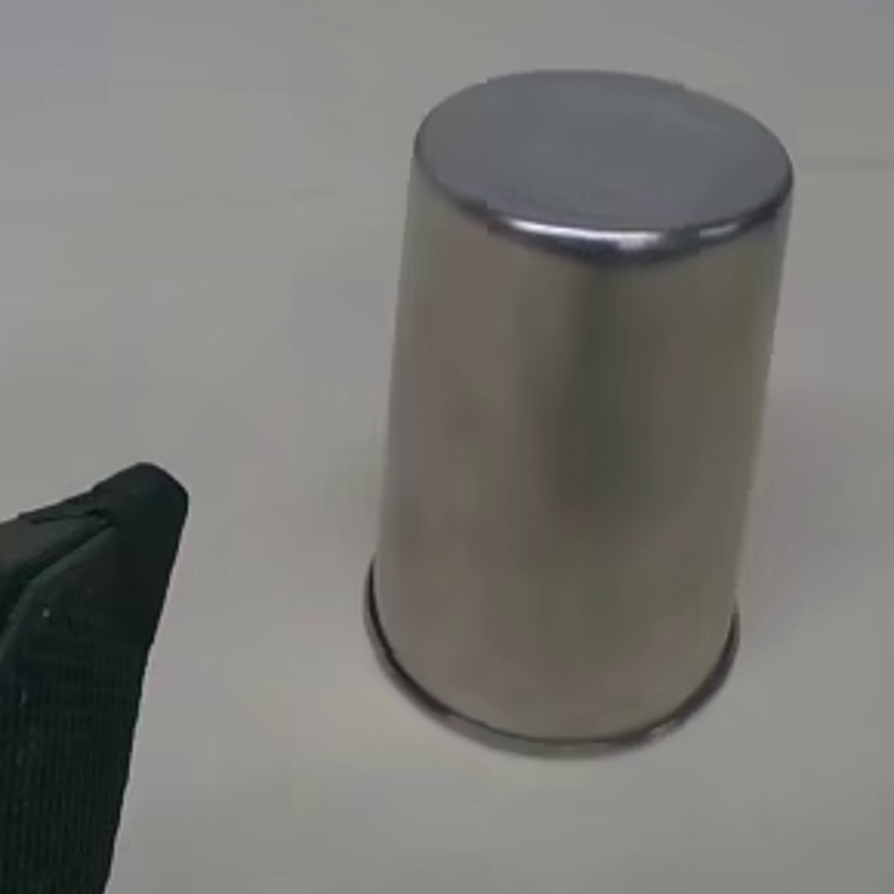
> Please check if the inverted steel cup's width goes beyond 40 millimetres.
yes
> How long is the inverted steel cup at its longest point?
106 millimetres
